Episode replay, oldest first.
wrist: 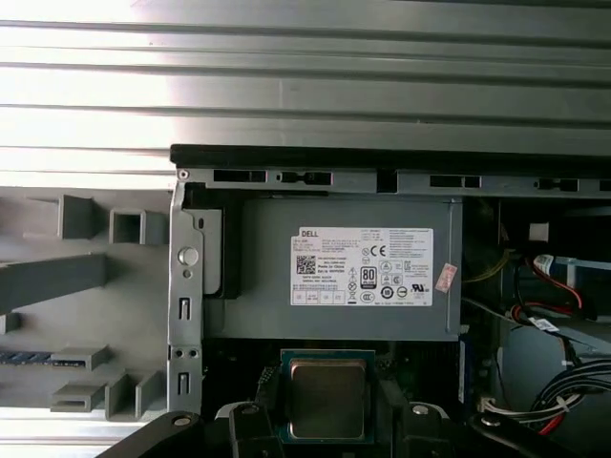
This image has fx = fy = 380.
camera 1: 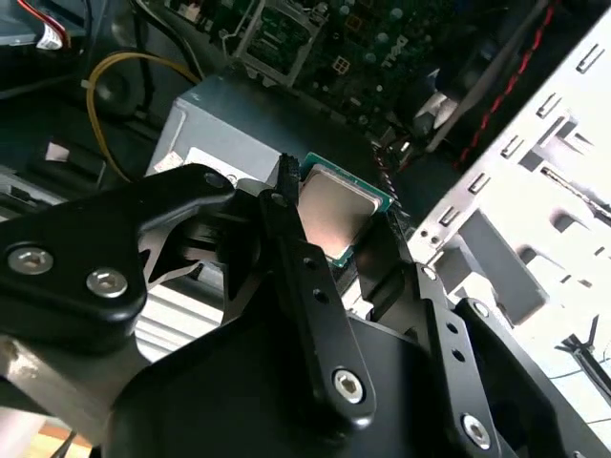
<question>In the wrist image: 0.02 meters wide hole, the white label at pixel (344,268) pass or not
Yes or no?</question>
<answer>no</answer>
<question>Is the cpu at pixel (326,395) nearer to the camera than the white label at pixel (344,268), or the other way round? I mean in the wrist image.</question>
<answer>cpu</answer>
